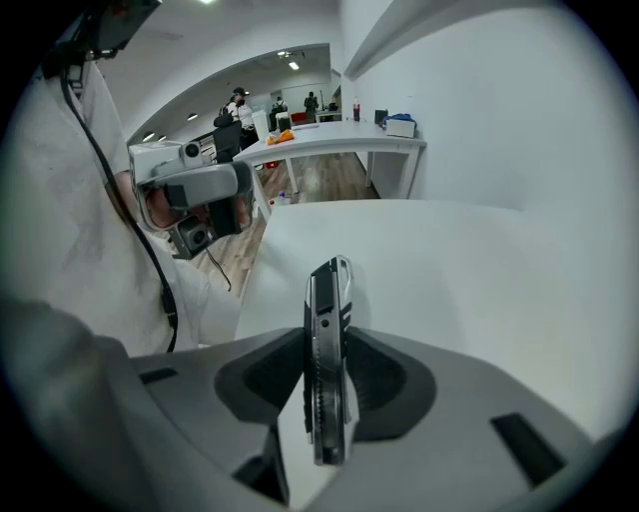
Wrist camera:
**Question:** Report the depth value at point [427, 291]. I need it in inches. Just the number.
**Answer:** 5.5

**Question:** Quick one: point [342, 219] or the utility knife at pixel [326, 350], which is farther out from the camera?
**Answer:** point [342, 219]

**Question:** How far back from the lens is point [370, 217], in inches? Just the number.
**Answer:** 8.4

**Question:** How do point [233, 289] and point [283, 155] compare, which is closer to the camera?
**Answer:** point [283, 155]

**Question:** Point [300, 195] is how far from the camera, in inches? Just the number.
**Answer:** 69.5

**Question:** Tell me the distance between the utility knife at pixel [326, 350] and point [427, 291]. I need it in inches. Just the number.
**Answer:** 4.7

